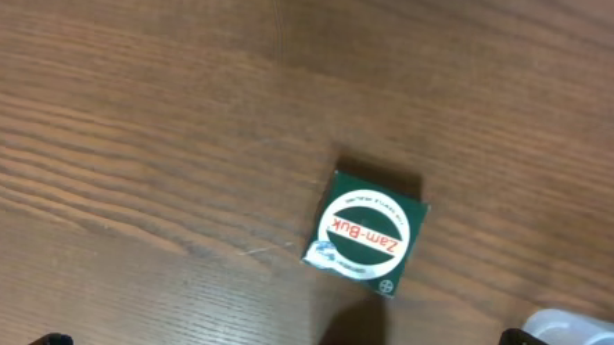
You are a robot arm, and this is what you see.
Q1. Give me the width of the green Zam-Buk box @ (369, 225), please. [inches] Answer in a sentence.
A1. The real width of the green Zam-Buk box @ (369, 225) is roughly 2.3 in.

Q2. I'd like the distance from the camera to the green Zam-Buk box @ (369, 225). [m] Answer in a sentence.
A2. The distance between the lens and the green Zam-Buk box @ (369, 225) is 0.281 m.

